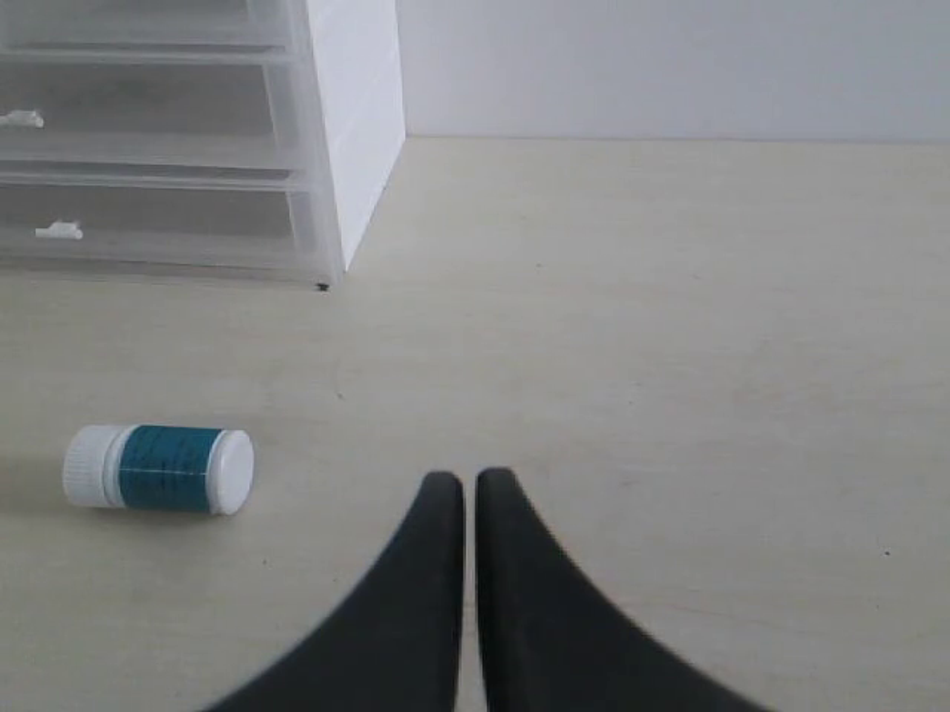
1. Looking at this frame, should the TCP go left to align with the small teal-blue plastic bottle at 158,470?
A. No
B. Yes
B
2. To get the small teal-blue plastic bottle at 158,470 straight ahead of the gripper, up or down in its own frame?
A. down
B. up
A
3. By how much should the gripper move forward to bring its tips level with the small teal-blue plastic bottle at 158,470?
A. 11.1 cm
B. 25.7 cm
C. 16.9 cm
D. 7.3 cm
C
